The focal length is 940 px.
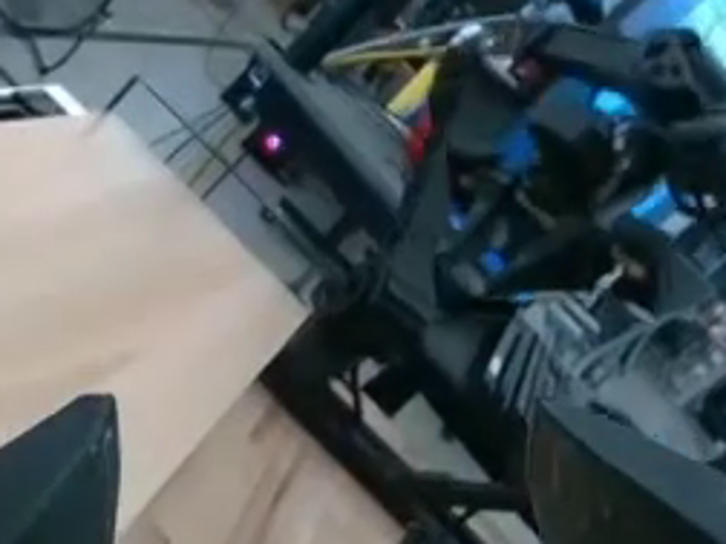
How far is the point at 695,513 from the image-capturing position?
7.9 centimetres

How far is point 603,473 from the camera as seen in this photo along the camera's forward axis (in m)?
0.091

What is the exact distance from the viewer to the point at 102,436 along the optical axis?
91 millimetres

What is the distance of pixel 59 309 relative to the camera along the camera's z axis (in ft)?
1.277

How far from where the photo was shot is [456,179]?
2.594 feet

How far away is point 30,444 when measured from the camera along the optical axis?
87 millimetres

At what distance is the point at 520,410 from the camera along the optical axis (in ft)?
2.753

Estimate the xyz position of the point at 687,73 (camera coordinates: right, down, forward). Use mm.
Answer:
(196, -122, 602)

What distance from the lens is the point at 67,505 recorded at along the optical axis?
8.0 cm

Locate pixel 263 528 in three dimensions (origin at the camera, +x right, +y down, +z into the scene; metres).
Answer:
(-0.062, 0.156, 0.564)

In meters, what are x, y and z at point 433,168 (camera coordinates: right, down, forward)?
(0.056, -0.086, 0.791)

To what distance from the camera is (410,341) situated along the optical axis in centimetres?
78.4
